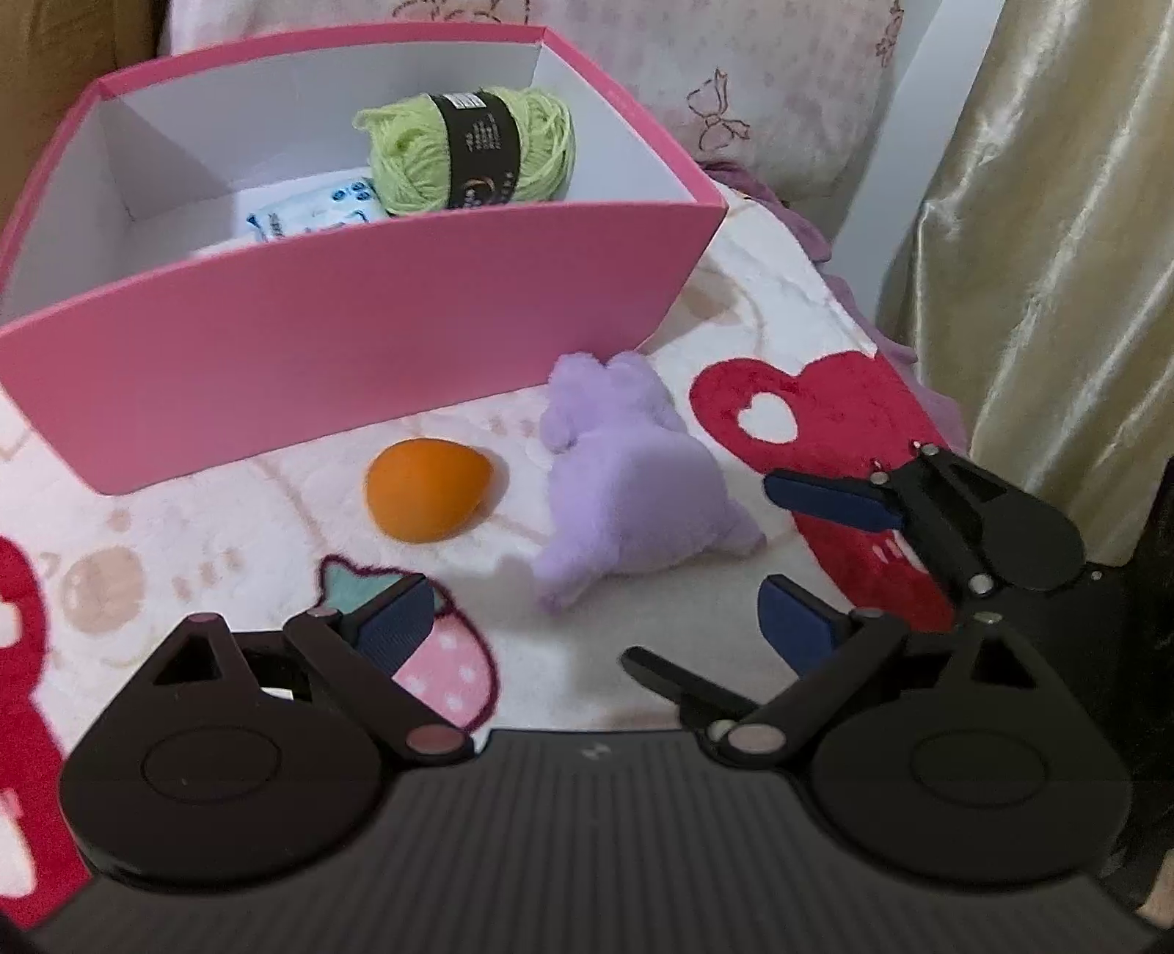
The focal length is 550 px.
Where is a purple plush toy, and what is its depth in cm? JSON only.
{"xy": [632, 485], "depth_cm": 20.8}
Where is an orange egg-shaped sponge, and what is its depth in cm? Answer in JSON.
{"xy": [426, 489], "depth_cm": 18.9}
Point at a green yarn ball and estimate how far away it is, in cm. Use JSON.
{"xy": [470, 151], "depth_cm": 25.1}
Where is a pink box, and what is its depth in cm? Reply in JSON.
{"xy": [353, 346], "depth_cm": 17.9}
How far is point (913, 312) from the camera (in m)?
0.53
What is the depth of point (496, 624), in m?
0.20
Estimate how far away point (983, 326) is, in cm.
53.8
